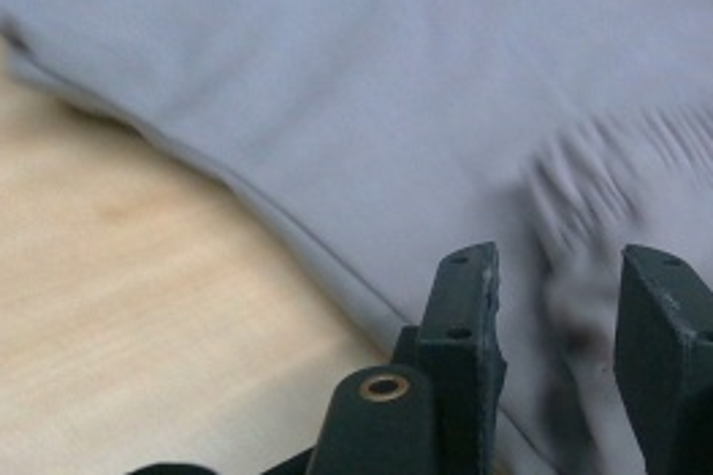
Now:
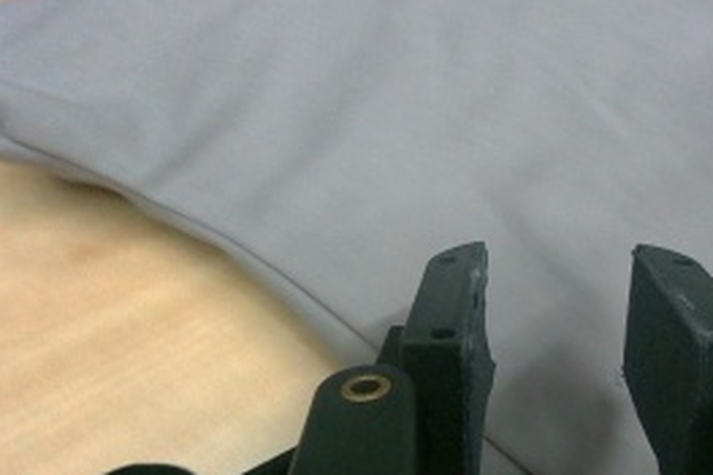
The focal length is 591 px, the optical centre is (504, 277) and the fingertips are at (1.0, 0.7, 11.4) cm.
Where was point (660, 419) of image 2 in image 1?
[646, 417]
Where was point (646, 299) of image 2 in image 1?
[634, 299]
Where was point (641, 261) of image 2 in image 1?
[630, 261]
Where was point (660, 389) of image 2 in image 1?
[646, 387]
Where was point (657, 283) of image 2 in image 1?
[644, 283]
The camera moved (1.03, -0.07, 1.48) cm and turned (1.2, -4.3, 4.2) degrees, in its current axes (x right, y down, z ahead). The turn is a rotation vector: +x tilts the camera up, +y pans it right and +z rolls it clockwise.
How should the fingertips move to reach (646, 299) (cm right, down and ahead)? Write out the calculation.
In image 1: (634, 299)
Lens distortion: small
Without the rotation = (634, 299) rotated by (-1.2, 4.3, -4.2) degrees = (683, 301)
Shift in x = 683 - 646 = 37 px
Pixels from centre = 683 - 504 = 179 px
Depth = (focal length * move right - pixels from centre * move ahead) / shift = (591 * 1.03 - 179 * 1.48) / 37 = (608.73 - 264.92) / 37 = 343.81 / 37 = 9.3 cm
Right of the camera = (x - centre x) * depth / focal length = (646 - 504) * 9.3 / 591 = 2.2 cm
Down from the camera = (y - centre y) * depth / focal length = (299 - 277) * 9.3 / 591 = 0.3 cm
From the fingertips = (right, down, depth) - fingertips = (2.2, 0.3, 9.3) - (1.0, 0.7, 11.4) = (1.2, -0.4, -2.1) cm
Would closing now pinch that exact spot? yes
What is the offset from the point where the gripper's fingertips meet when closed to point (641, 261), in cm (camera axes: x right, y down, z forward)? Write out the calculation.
In image 1: (630, 261)
Lens distortion: small
Without the rotation = (630, 261) rotated by (-1.2, 4.3, -4.2) degrees = (676, 262)
Shift in x = 676 - 641 = 35 px
Pixels from centre = 676 - 504 = 172 px
Depth = (focal length * move right - pixels from centre * move ahead) / shift = (591 * 1.03 - 172 * 1.48) / 35 = (608.73 - 254.56) / 35 = 354.17 / 35 = 10.1 cm
Right of the camera = (x - centre x) * depth / focal length = (641 - 504) * 10.1 / 591 = 2.3 cm
Down from the camera = (y - centre y) * depth / focal length = (261 - 277) * 10.1 / 591 = -0.3 cm
From the fingertips = (right, down, depth) - fingertips = (2.3, -0.3, 10.1) - (1.0, 0.7, 11.4) = (1.3, -1.0, -1.3) cm
Would closing now pinch that exact spot? maybe
